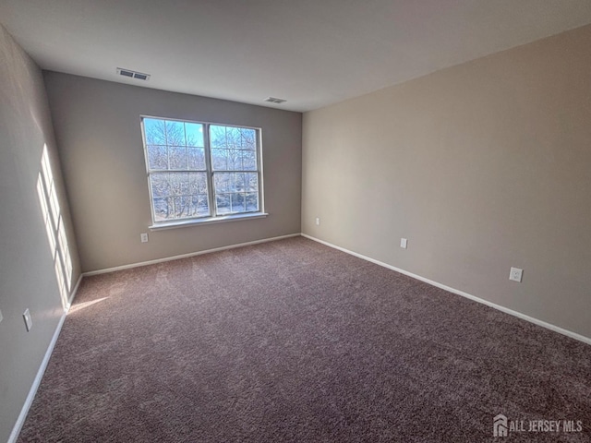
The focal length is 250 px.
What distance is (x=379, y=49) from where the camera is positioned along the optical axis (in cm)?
210

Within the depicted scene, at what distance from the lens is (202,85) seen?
3023 millimetres

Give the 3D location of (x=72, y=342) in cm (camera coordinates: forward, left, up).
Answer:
(194, 173, -94)

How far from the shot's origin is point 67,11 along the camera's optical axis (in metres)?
1.62

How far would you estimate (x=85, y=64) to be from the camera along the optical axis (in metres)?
2.43

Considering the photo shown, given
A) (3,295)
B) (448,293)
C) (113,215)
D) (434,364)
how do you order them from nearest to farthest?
(3,295), (434,364), (448,293), (113,215)

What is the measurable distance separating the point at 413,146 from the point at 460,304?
1764 mm

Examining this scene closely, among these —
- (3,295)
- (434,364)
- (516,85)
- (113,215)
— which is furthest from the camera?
(113,215)

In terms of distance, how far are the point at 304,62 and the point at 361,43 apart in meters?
0.56

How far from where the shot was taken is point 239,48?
6.86 ft

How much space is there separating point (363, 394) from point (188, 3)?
2593 mm

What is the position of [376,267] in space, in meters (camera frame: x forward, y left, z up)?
(3.40, -1.10, -0.62)

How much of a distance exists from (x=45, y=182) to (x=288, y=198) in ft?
10.5

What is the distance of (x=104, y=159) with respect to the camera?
119 inches

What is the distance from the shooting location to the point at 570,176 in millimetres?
1899

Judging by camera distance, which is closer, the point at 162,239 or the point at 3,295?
the point at 3,295

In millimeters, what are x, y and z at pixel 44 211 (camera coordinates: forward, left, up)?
(2111, 2114, 82)

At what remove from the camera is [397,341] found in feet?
6.40

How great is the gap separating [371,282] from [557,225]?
65.7 inches

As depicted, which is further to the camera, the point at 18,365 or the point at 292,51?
the point at 292,51

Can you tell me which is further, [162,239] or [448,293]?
[162,239]

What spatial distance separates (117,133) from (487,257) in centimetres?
430

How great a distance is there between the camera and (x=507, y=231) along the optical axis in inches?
89.0
